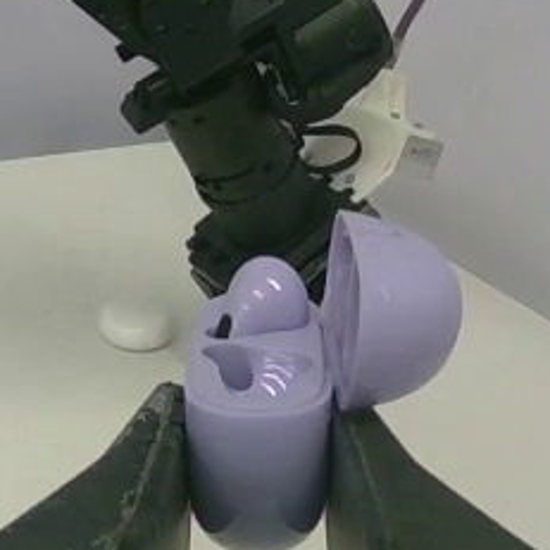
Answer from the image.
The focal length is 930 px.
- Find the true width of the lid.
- ~0.8 inches
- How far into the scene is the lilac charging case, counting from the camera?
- ~5.1 inches
